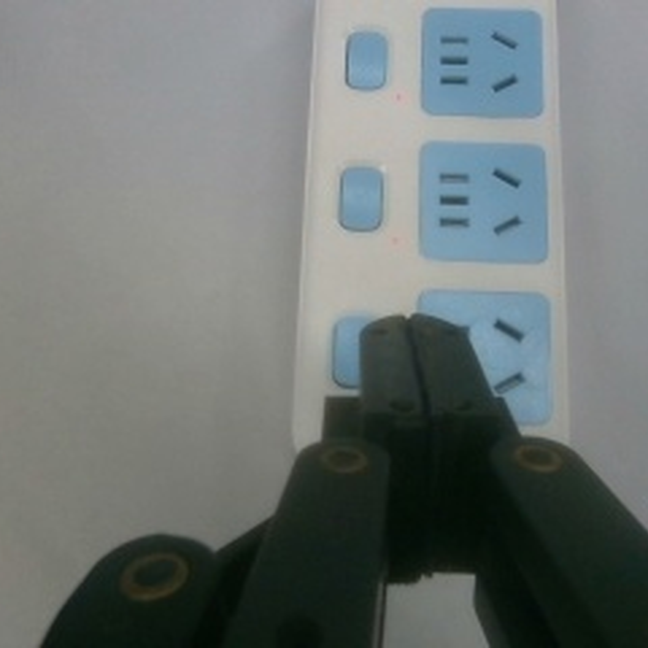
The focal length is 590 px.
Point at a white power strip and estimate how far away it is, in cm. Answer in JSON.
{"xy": [433, 182], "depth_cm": 16.1}
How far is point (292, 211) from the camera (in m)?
0.191
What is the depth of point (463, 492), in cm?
8.2
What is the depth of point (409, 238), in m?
0.159
